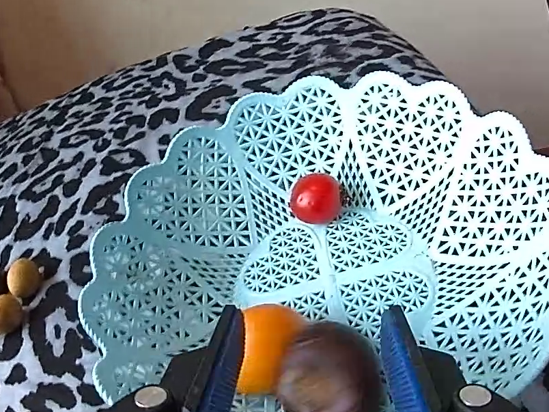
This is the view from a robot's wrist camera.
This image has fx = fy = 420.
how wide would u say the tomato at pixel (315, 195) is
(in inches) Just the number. 1.1
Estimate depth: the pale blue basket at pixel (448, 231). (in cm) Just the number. 20.9
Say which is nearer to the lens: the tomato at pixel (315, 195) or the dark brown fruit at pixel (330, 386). dark brown fruit
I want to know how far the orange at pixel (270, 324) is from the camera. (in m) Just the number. 0.160
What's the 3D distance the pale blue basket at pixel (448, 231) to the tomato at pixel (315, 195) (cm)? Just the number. 7.3
